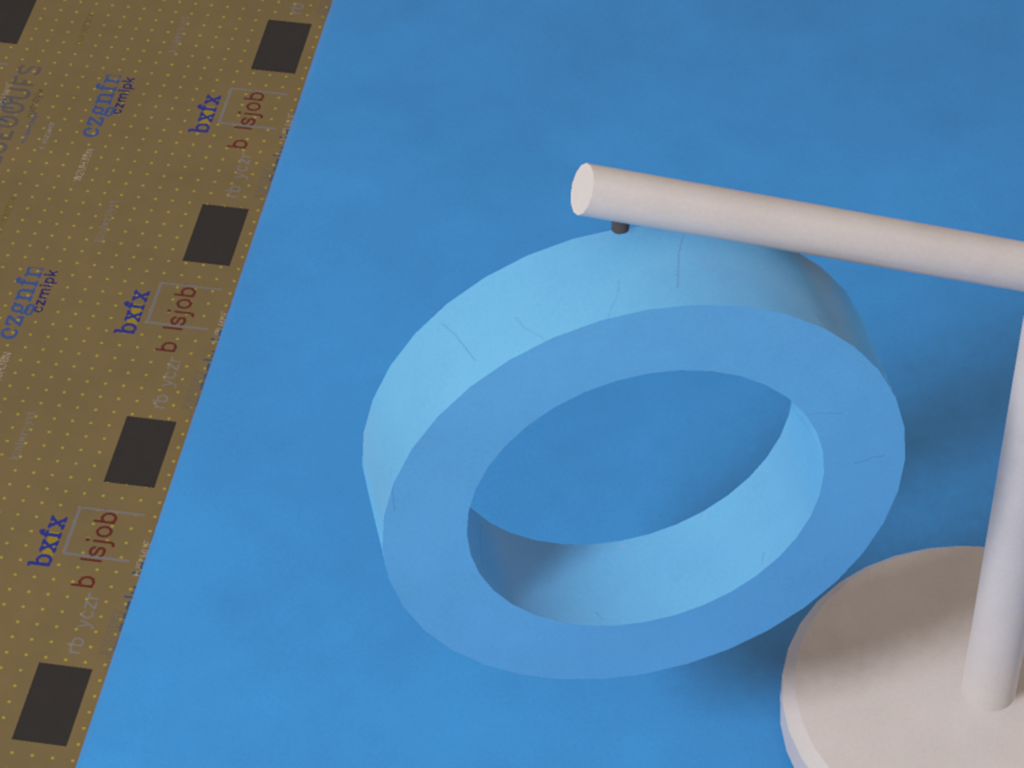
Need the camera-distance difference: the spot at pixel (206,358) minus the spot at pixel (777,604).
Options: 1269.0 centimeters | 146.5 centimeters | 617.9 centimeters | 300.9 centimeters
146.5 centimeters
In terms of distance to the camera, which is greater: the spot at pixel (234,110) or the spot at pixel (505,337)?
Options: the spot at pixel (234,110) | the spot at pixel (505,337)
the spot at pixel (234,110)
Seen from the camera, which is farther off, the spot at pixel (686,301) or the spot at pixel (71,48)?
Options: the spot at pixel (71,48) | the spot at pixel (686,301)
the spot at pixel (71,48)
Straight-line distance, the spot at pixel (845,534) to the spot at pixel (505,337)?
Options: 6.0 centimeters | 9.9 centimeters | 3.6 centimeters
9.9 centimeters
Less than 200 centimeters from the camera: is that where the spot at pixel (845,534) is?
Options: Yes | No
Yes
